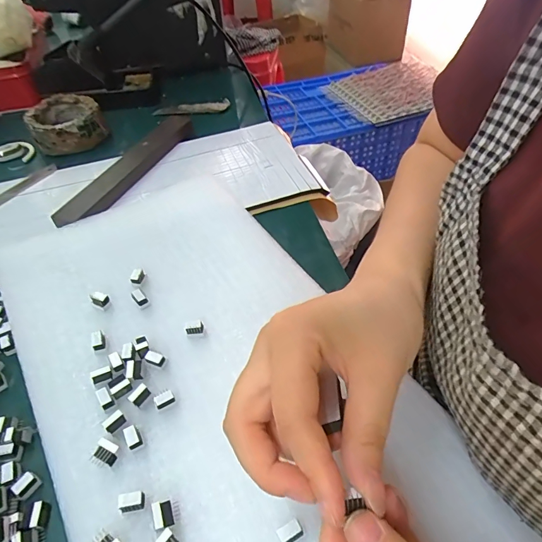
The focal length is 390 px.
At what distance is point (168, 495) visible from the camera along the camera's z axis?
0.21 m

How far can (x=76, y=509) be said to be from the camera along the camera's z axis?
0.679 ft

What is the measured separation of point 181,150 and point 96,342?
10.71 inches

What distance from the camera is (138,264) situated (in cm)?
32.4

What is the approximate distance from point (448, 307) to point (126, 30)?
0.55 meters

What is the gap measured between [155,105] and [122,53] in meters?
0.09

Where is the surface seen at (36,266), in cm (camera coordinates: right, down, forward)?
(-19.3, -0.4, 32.1)

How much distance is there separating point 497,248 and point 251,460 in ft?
0.48

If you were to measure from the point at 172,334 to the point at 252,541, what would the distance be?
138 millimetres

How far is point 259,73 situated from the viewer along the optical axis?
1.36m

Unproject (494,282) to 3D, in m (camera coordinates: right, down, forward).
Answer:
(0.105, 0.005, 0.183)

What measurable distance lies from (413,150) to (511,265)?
20.3 centimetres

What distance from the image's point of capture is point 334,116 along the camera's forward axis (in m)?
1.17

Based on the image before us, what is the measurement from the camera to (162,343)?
0.28 metres

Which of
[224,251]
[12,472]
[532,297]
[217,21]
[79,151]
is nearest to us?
[532,297]

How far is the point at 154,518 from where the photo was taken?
201mm

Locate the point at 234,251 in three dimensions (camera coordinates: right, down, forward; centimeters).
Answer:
(-3.1, -1.7, 33.8)

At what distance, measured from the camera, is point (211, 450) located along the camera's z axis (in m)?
0.23

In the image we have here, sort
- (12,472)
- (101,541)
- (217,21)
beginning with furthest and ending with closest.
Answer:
(217,21), (12,472), (101,541)

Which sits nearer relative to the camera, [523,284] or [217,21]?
[523,284]

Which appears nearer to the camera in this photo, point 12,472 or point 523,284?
point 523,284

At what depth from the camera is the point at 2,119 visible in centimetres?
53.1

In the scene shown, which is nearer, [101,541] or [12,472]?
[101,541]
